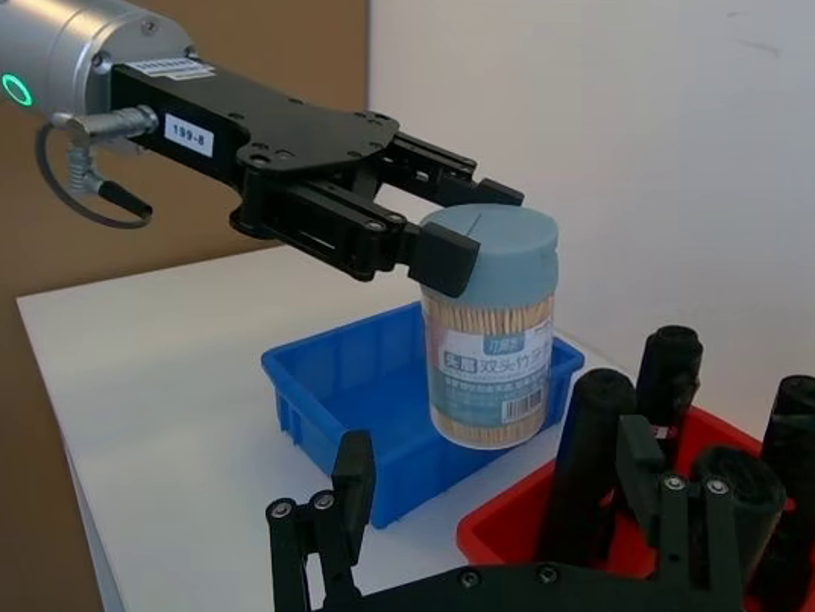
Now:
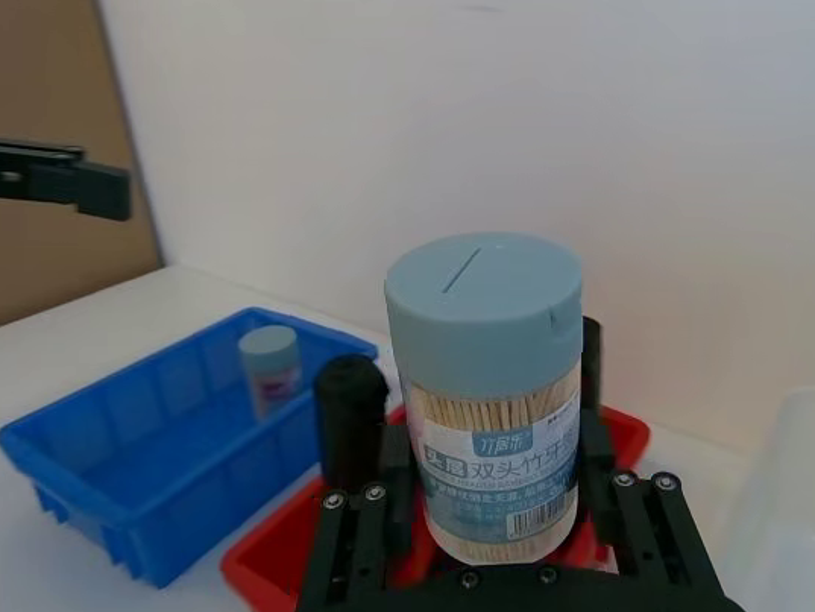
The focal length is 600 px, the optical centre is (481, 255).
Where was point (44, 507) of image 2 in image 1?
[282, 427]
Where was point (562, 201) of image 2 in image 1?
[810, 254]
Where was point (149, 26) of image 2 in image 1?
[412, 10]
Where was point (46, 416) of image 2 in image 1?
[298, 349]
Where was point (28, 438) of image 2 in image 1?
[284, 364]
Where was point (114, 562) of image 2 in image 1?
hidden
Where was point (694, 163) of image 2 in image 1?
out of view
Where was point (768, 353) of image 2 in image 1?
out of view
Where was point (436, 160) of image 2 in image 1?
[676, 186]
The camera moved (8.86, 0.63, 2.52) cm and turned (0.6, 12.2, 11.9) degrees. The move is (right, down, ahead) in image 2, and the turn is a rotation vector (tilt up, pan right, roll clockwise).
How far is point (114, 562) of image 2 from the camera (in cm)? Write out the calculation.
Match in image 1: hidden, so can't triangulate
Depth by eye ≈ 40.2 cm
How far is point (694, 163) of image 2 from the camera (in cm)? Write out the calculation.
Match in image 1: out of view, so can't triangulate
Depth by eye ≈ 44.3 cm
